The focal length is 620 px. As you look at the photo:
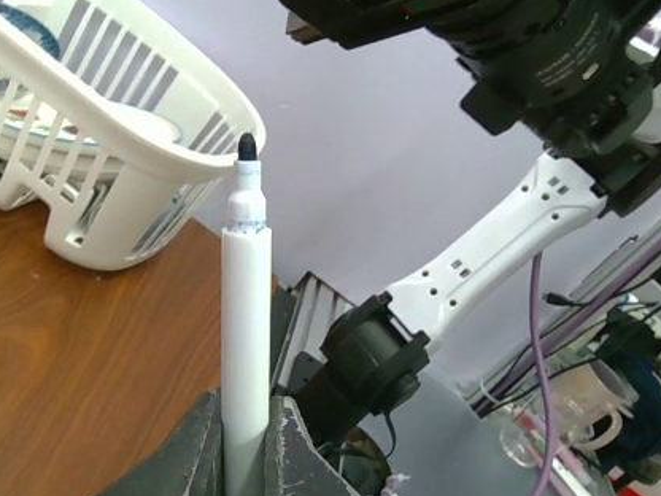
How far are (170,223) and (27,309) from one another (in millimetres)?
161

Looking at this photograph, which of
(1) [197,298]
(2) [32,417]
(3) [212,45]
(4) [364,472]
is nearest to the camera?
(2) [32,417]

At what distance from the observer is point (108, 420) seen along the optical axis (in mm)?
445

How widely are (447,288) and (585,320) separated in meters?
0.36

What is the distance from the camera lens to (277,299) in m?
0.78

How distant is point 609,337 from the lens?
1.42 metres

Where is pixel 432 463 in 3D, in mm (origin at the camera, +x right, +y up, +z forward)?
(116, -244, 692)

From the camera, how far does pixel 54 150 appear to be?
1.678 feet

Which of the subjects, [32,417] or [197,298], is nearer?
[32,417]

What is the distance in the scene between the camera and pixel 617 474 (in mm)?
1570

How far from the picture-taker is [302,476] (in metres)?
0.09

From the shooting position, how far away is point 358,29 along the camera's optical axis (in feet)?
0.63

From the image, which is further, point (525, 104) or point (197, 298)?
point (197, 298)

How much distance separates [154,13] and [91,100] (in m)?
0.34

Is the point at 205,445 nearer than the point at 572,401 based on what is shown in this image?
Yes

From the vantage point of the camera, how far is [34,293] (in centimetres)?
49.6

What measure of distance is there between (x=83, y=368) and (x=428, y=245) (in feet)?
1.63

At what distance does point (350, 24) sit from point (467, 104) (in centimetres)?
14.3

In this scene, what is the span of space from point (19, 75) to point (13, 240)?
5.77 inches

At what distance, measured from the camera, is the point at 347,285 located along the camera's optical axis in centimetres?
86.9

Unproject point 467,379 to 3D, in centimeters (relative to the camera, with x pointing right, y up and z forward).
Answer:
(19.6, -18.9, 89.2)

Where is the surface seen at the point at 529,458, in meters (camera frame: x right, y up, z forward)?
(0.270, -0.286, 0.837)

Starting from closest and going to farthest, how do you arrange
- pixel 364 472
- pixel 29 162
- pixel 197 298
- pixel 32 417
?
pixel 32 417
pixel 29 162
pixel 364 472
pixel 197 298
